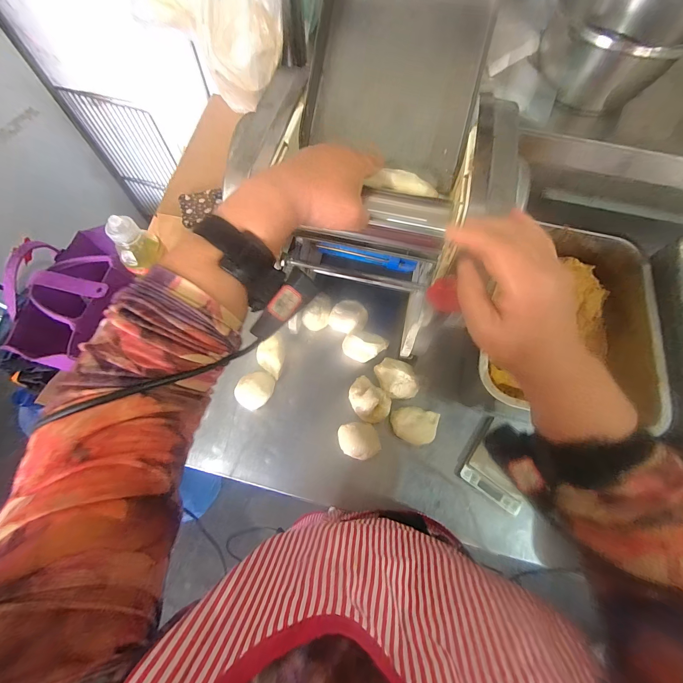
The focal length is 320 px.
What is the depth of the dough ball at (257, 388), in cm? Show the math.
Endpoints: (239, 405), (270, 374)
Physical size ≈ 7.9 cm
Size in the image = √((270 − 239)² + (405 − 374)²) = 44 px
Depth = focal length × physical size ÷ size in the image = 320 × 7.9 ÷ 44 = 57.5 cm
